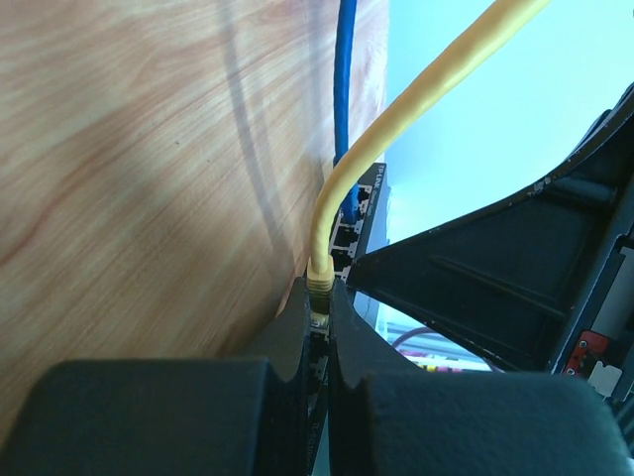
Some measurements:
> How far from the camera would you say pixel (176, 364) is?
Maybe 3.4 centimeters.
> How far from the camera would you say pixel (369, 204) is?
Maybe 19.9 centimeters.
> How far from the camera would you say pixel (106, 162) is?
Maybe 6.1 centimeters.
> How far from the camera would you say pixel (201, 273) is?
Maybe 9.3 centimeters.
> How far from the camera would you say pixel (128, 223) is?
Maybe 6.7 centimeters.
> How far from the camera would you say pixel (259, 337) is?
Maybe 9.2 centimeters.
